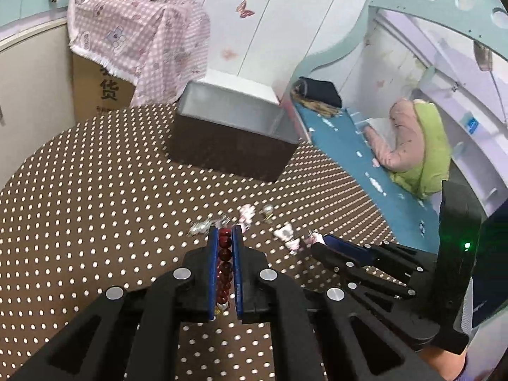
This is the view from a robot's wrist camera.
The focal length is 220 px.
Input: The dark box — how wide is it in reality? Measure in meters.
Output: 0.140
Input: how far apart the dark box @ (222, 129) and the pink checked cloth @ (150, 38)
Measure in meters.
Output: 0.680
